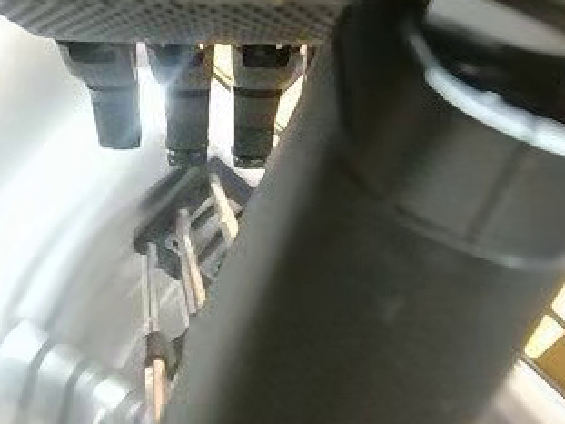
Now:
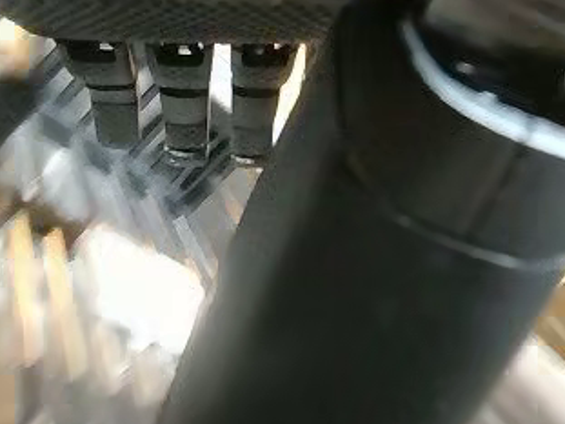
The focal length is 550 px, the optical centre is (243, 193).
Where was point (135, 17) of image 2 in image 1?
on the gripper
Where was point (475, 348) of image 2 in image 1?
on the gripper
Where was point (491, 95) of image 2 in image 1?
on the gripper
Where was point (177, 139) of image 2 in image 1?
on the gripper
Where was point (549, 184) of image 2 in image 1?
on the gripper
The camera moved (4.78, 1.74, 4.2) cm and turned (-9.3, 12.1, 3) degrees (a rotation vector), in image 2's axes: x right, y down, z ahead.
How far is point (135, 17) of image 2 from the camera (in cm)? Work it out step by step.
Same point in image 1: it moves with the camera, so can't triangulate
Depth ≈ 7.0 cm
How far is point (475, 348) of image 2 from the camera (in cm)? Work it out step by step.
Same point in image 1: it moves with the camera, so can't triangulate
Depth ≈ 6.1 cm
